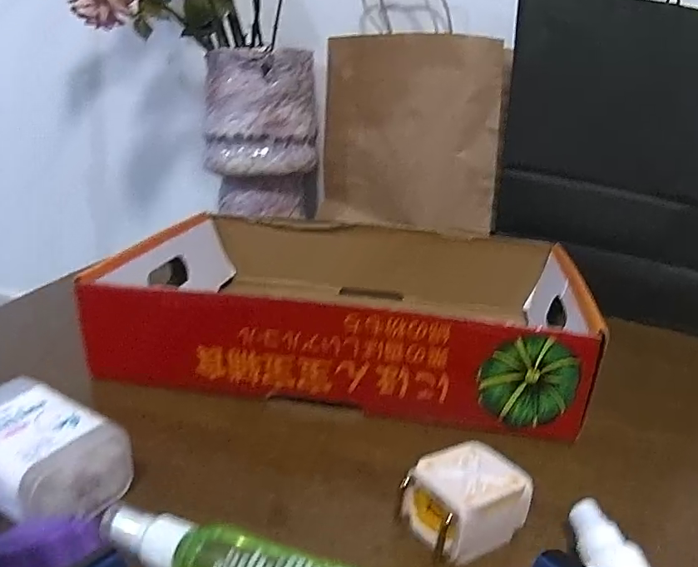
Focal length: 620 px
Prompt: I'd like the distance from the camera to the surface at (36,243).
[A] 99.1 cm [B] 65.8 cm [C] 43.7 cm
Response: [A] 99.1 cm

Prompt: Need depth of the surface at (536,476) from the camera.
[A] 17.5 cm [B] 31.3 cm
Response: [B] 31.3 cm

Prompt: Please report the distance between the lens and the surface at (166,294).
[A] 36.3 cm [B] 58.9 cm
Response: [A] 36.3 cm

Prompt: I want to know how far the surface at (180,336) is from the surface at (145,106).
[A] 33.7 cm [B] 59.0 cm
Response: [B] 59.0 cm

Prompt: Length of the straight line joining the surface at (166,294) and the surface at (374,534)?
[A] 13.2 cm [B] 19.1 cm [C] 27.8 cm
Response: [B] 19.1 cm

